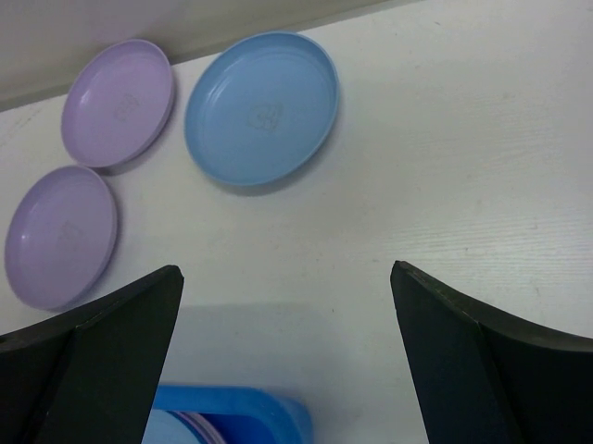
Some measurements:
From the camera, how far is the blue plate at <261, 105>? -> 17.6 inches
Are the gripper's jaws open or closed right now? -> They are open.
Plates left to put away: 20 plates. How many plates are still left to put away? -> There are 20 plates left to put away.
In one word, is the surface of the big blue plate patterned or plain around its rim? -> Plain
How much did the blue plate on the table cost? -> I can't tell the plate's price from a photo.
